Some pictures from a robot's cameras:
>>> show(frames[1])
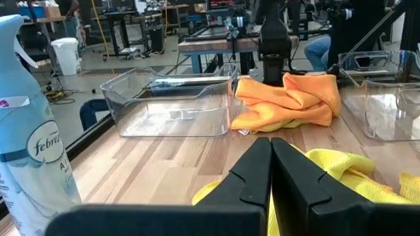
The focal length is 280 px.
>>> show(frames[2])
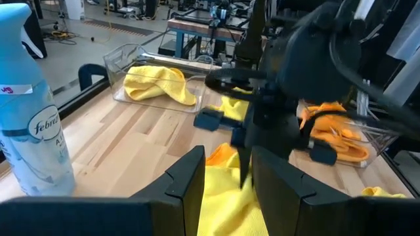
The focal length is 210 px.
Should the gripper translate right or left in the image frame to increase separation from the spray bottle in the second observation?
Right.
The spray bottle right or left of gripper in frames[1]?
Left.
